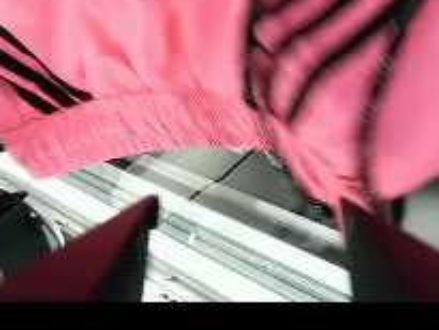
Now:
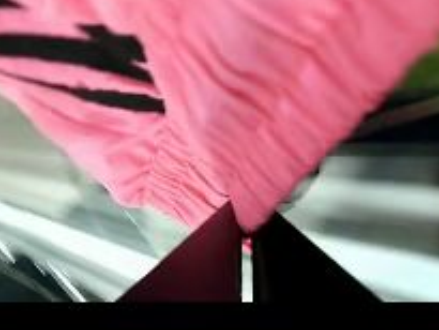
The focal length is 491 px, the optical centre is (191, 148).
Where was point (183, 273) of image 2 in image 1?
on the gripper
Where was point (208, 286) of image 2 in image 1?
on the gripper
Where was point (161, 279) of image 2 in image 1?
on the gripper
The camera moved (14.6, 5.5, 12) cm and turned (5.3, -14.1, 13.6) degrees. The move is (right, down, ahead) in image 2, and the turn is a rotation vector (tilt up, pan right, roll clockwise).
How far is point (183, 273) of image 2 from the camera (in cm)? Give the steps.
Same point in image 1: it moves with the camera, so can't triangulate
Depth by eye ≈ 11.0 cm
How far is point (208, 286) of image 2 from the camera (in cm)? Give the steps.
Same point in image 1: it moves with the camera, so can't triangulate
Depth by eye ≈ 10.5 cm
